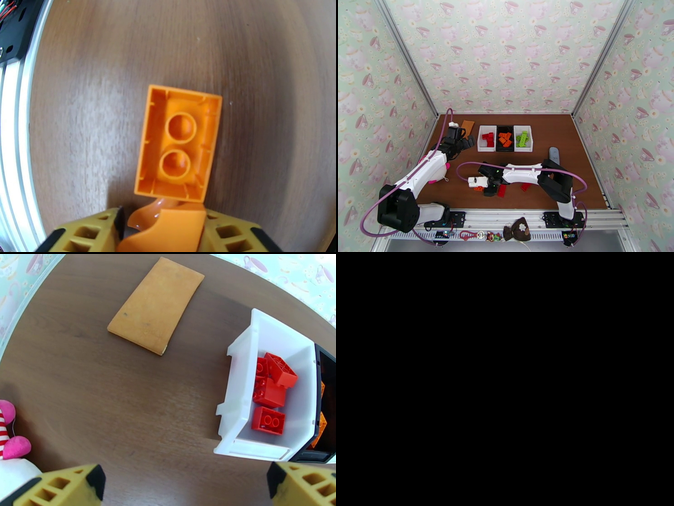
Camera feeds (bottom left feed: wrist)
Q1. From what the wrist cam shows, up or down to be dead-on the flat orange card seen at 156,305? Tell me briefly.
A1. Up, as the camera sees it.

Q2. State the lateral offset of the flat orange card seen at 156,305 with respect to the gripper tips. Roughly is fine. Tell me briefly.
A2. Best guess: 39 millimeters to the left.

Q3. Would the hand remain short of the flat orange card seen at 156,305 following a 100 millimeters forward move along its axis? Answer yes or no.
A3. yes

